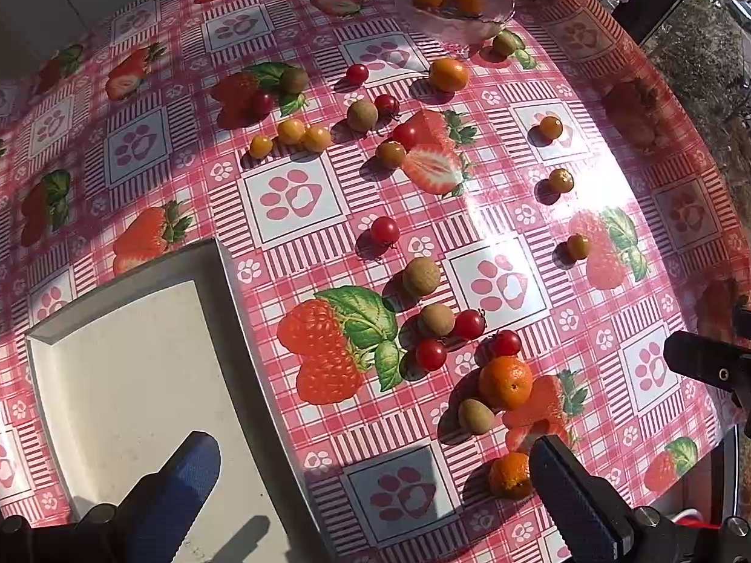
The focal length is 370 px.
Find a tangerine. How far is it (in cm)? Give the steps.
Location: (505, 383)
Edge pixels: (505, 356), (505, 409)
Span in pixels = 409 - 356 = 53 px
True span ≈ 3.7 cm
Depth = focal length · true span / span in pixels = 370 · 3.7 / 53 = 25.8 cm
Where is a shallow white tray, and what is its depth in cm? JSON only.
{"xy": [149, 361], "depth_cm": 25.9}
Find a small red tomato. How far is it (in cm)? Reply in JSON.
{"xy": [431, 352], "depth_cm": 25.6}
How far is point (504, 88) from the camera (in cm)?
30.0
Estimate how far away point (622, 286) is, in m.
0.29
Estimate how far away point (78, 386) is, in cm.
25.3
